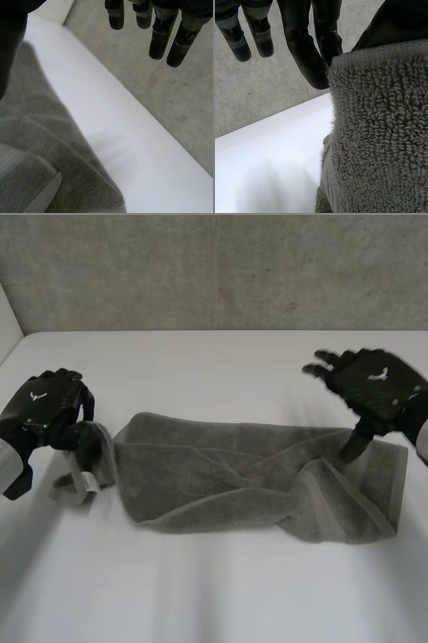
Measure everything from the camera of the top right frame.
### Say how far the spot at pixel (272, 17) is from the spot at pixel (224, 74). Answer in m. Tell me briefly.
Going straight from the spot at pixel (272, 17) to the spot at pixel (224, 74) covers 0.25 metres.

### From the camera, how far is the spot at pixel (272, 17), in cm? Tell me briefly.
The spot at pixel (272, 17) lies at roughly 61 centimetres from the camera.

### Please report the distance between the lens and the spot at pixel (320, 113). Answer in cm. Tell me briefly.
Relative to the camera, the spot at pixel (320, 113) sits at a depth of 52 centimetres.

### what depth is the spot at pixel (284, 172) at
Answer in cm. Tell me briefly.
The estimated depth of the spot at pixel (284, 172) from the camera is 30 centimetres.

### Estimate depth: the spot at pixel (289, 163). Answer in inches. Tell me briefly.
From the lens, the spot at pixel (289, 163) is about 13 inches away.

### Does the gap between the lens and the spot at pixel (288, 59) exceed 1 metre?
nope

